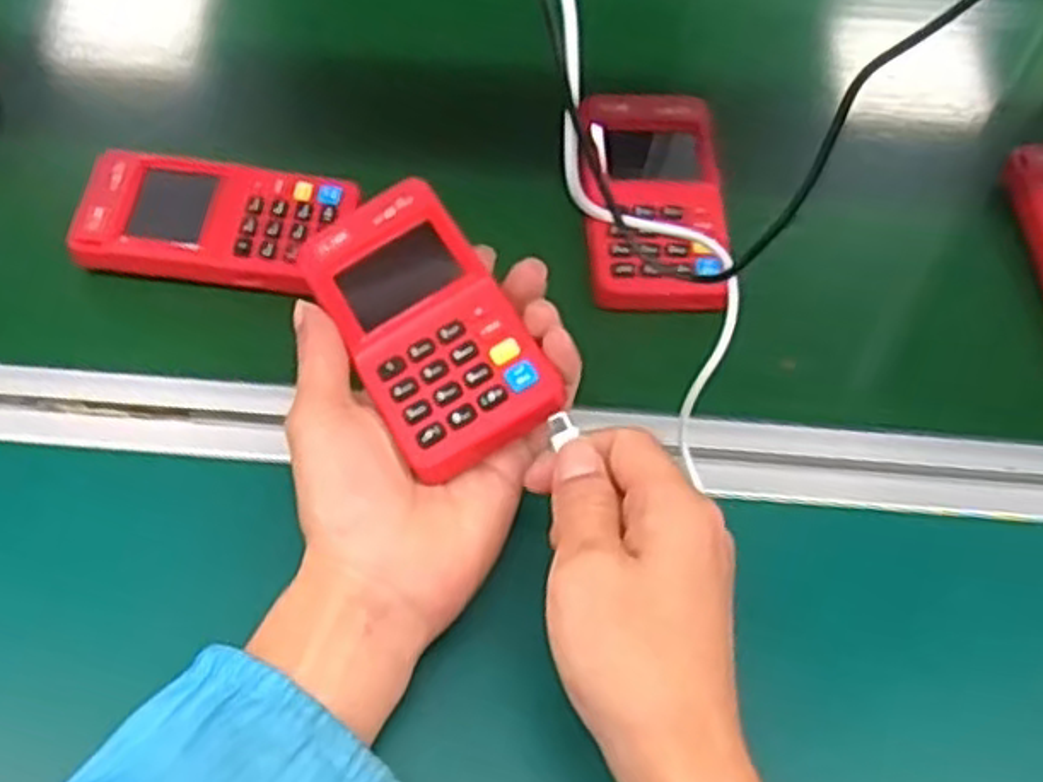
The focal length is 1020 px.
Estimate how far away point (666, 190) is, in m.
0.52
